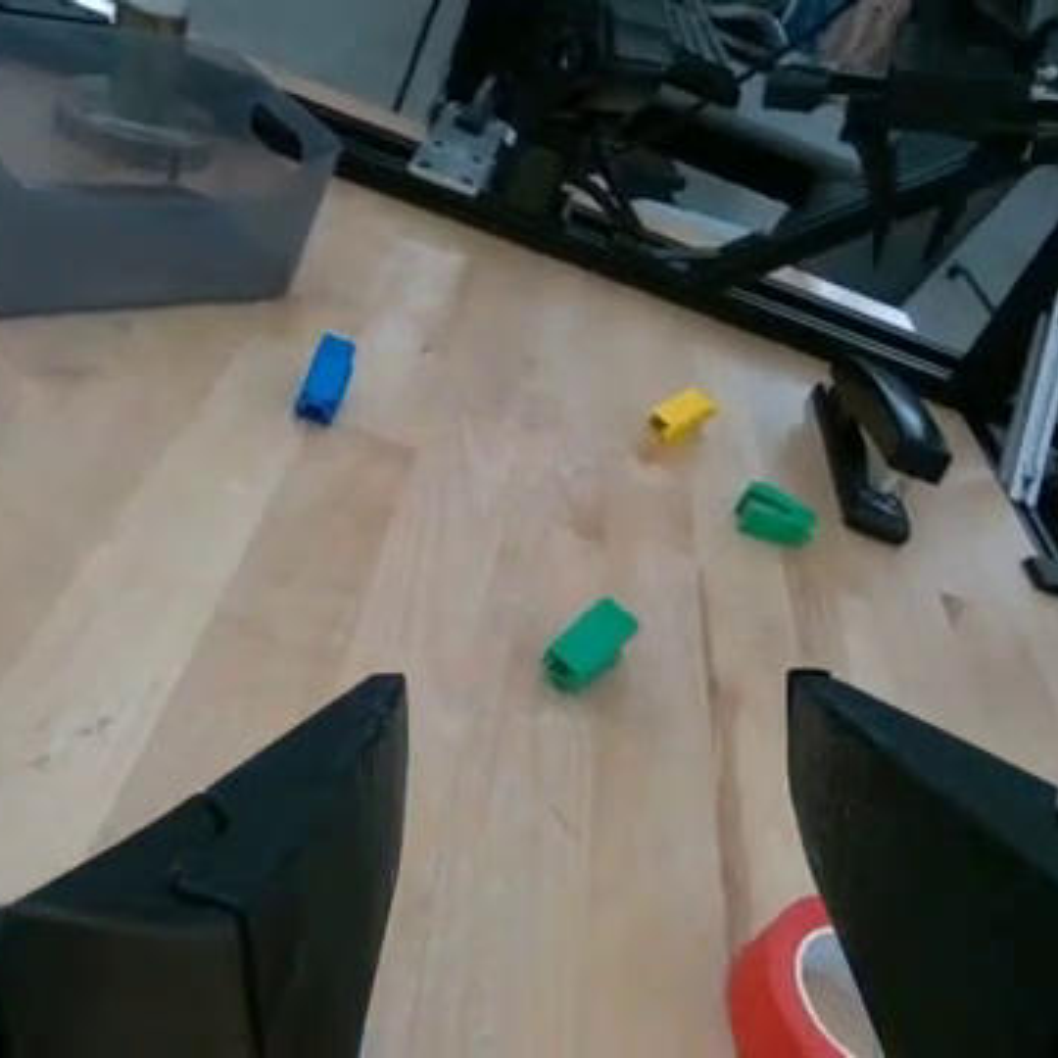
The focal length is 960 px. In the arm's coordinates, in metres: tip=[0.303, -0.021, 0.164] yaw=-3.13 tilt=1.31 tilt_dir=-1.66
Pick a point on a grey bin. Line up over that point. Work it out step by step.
Grey bin: pixel (148, 218)
Spot straight below the gripper: below the image
Error right in the image ≈ -0.139 m
Error up in the image ≈ 0.342 m
Image right, in the arm's axes = (cos(yaw), sin(yaw)) = (cos(-3.13), sin(-3.13)) = (-1.000, -0.012)
Image up, in the arm's axes = (-sin(yaw), cos(yaw)) = (0.012, -1.000)
Move = error right × image right + error up × image up = -0.139 × (-1.000, -0.012) + 0.342 × (0.012, -1.000) = (0.143, -0.340) m
Target = tip + move = (0.303, -0.021) + (0.143, -0.340) = (0.446, -0.361) m
Length of the move = √(0.143² + (-0.340)²) = 0.369 m
Lined up before moving (within 0.02 m)? 0.369 ≥ 0.02, so no
